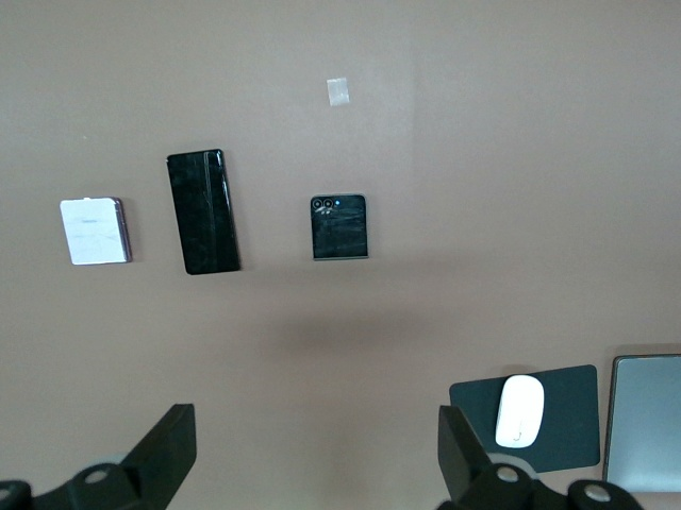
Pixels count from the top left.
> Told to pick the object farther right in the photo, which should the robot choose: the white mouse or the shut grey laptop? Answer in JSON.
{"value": "the shut grey laptop"}
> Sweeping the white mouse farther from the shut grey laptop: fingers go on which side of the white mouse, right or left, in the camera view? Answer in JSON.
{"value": "right"}
